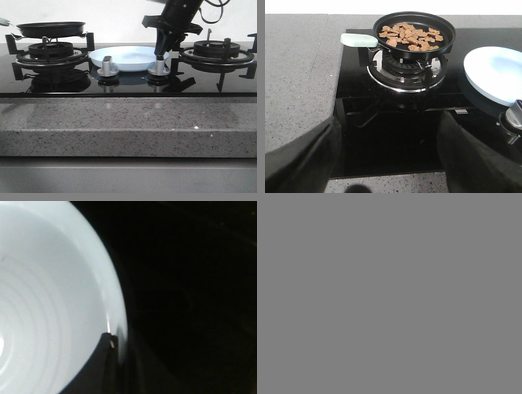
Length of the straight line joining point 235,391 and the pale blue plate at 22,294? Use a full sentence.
The pale blue plate at 22,294 lies at a distance from point 235,391 of about 11.8 centimetres.
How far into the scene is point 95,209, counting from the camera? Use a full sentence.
Relative to the camera, point 95,209 sits at a depth of 13.8 centimetres.
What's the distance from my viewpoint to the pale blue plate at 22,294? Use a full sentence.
The camera sees the pale blue plate at 22,294 at a depth of 13.4 centimetres.
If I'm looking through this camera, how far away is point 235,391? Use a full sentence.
Measured from the camera, point 235,391 is 12.5 centimetres away.
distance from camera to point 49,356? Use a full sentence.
The distance between the lens and point 49,356 is 13.0 centimetres.
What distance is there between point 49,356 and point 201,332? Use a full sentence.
The vector from point 49,356 to point 201,332 has a length of 7.9 centimetres.
